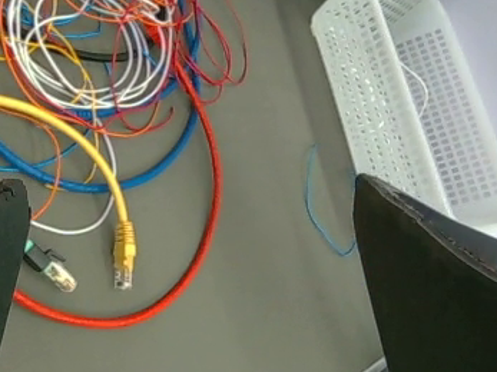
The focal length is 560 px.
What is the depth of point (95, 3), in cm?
44.2
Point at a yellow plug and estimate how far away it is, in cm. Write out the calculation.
Location: (125, 235)
Endpoints: (125, 221), (125, 289)
Size in the image = 289 − 221 = 68 px
Actual size ≈ 4.4 cm
Distance from the camera = focal length × actual size ÷ size in the image = 560 × 4.4 ÷ 68 = 36.2 cm
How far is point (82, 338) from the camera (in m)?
0.338
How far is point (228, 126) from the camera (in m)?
0.520
